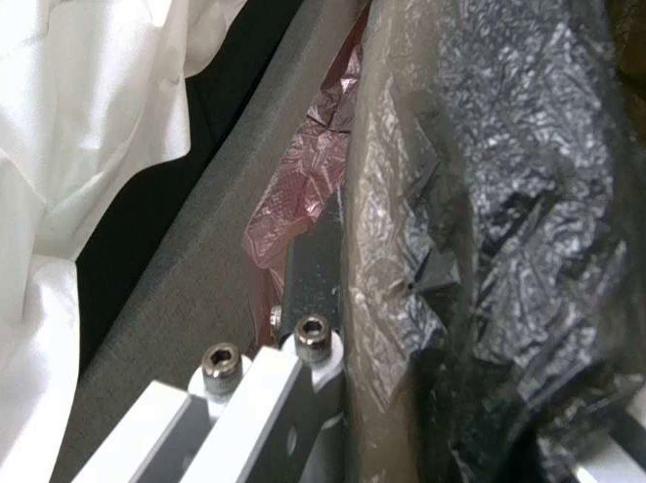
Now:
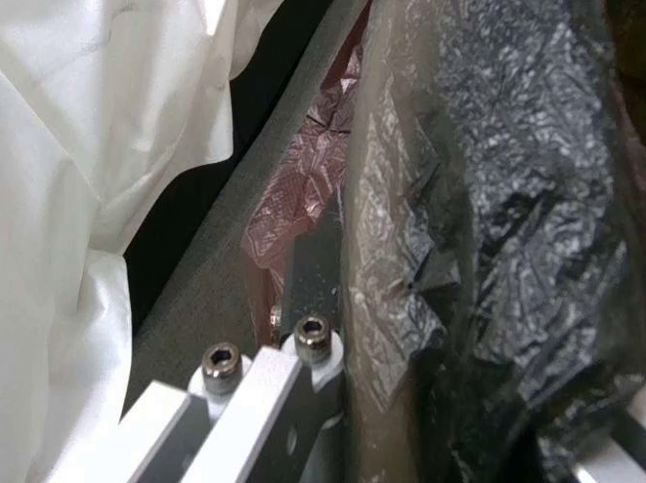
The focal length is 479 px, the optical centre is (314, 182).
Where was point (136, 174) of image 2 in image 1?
[85, 174]
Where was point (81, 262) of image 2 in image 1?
[24, 269]
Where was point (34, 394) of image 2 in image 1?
out of view
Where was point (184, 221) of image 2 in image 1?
[150, 224]
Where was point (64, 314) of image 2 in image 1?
[3, 324]
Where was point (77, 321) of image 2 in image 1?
[22, 331]
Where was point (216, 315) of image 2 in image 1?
[188, 320]
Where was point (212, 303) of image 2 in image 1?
[183, 308]
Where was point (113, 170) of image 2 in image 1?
[58, 170]
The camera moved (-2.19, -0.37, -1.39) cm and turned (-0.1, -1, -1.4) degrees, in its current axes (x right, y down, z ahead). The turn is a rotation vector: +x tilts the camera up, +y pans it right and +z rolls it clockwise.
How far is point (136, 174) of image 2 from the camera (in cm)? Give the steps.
Same point in image 1: (85, 174)
Lens distortion: small
With the camera's turn undone = (85, 174) rotated by (0.1, 1, 1.4) degrees = (95, 168)
Shift in x = 95 - 136 = -41 px
Pixels from centre = 95 - 314 = -219 px
Depth = (focal length * move right - pixels from centre * move ahead) / shift = (479 * (-2.19) - (-219) * (-1.39)) / (-41) = (-1049.01 - 304.41) / (-41) = -1353.42 / (-41) = 33.0 cm
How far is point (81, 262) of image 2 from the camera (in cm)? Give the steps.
Same point in image 1: (24, 269)
Lens distortion: small, but non-square pixels can throw off triangulation
Depth: about 29.2 cm
